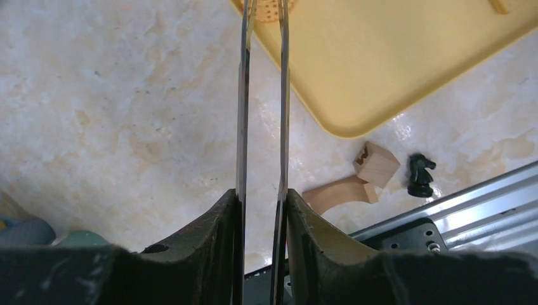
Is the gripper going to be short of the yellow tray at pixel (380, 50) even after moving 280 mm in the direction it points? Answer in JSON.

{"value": false}

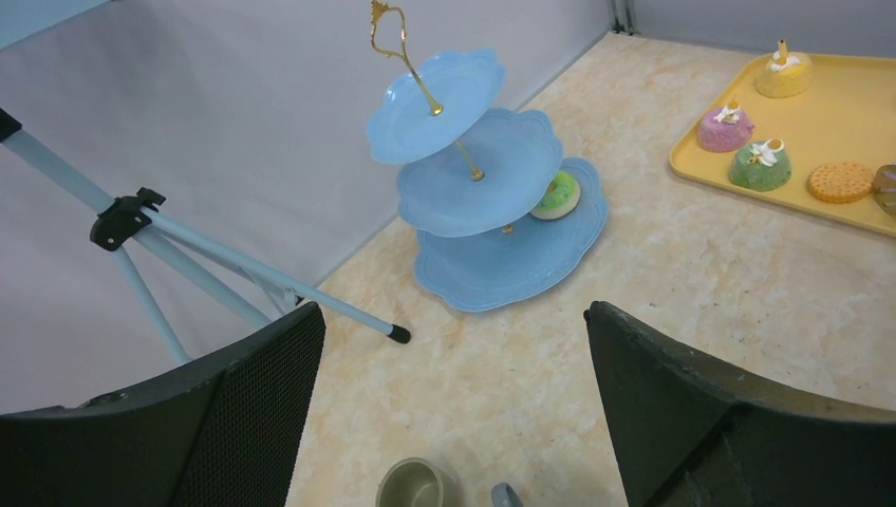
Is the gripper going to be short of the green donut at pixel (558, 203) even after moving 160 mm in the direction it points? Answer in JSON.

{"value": true}

